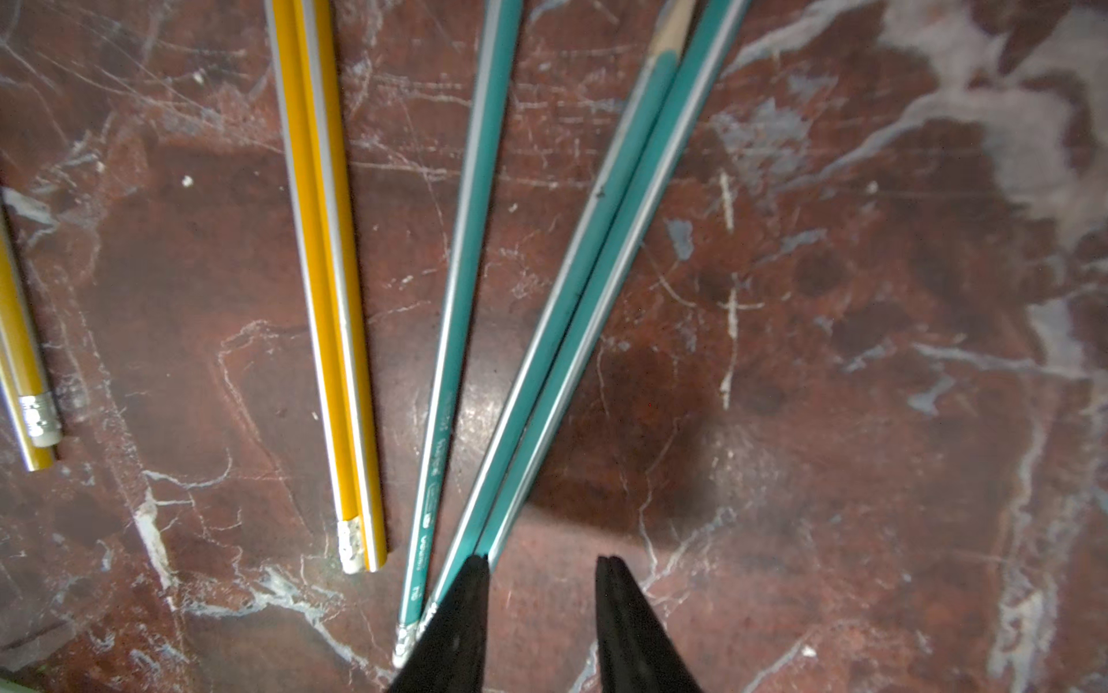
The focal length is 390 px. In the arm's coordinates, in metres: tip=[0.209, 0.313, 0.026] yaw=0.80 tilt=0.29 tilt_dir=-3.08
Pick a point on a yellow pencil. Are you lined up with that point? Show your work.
Yellow pencil: pixel (302, 41)
Going straight down, the gripper lands at: (557, 515)
Gap right in the picture ≈ -0.061 m
Gap up in the picture ≈ 0.113 m
Picture right, in the arm's axes = (cos(yaw), sin(yaw)) = (cos(0.80), sin(0.80)) = (0.697, 0.717)
Picture up, in the arm's axes = (-sin(yaw), cos(yaw)) = (-0.717, 0.697)
Move = gap right × picture right + gap up × picture up = -0.061 × (0.697, 0.717) + 0.113 × (-0.717, 0.697) = (-0.124, 0.035) m
New position = tip + move = (0.209, 0.313) + (-0.124, 0.035) = (0.085, 0.348) m
Distance to move = √((-0.124)² + 0.035²) = 0.129 m
Lined up (within 0.02 m)? 0.129 ≥ 0.02, so no
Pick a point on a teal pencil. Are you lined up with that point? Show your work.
Teal pencil: pixel (609, 282)
Going straight down, the gripper lands at: (557, 515)
Gap right in the picture ≈ 0.012 m
Gap up in the picture ≈ 0.064 m
Picture right, in the arm's axes = (cos(yaw), sin(yaw)) = (cos(0.80), sin(0.80)) = (0.697, 0.717)
Picture up, in the arm's axes = (-sin(yaw), cos(yaw)) = (-0.717, 0.697)
Move = gap right × picture right + gap up × picture up = 0.012 × (0.697, 0.717) + 0.064 × (-0.717, 0.697) = (-0.038, 0.053) m
New position = tip + move = (0.209, 0.313) + (-0.038, 0.053) = (0.171, 0.366) m
Distance to move = √((-0.038)² + 0.053²) = 0.065 m
Lined up (within 0.02 m)? 0.065 ≥ 0.02, so no
